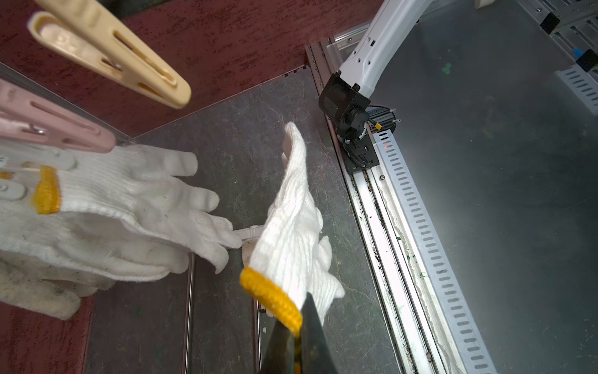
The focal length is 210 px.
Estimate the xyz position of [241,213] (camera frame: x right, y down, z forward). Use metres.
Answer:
(-0.138, 0.066, 0.526)

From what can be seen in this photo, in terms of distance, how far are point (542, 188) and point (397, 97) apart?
0.31 metres

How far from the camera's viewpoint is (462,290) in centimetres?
36.1

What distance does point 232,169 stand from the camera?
0.58 metres

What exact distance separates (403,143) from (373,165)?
0.09 m

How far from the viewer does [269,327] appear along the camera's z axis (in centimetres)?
42.5

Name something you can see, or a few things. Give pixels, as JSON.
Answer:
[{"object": "glove", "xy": [291, 226]}]

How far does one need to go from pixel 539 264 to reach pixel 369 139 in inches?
13.82

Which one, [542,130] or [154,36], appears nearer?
[542,130]

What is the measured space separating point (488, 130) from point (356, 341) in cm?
47.2

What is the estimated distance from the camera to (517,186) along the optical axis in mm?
389

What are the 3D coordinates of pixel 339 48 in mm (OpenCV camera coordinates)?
(125, -374, 613)

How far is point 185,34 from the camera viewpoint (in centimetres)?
54.2

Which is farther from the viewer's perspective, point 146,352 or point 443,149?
point 146,352

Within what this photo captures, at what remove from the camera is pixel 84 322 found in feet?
1.78

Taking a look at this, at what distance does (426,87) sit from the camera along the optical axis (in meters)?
0.50

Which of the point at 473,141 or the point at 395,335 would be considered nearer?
the point at 395,335

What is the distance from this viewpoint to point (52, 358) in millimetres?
477
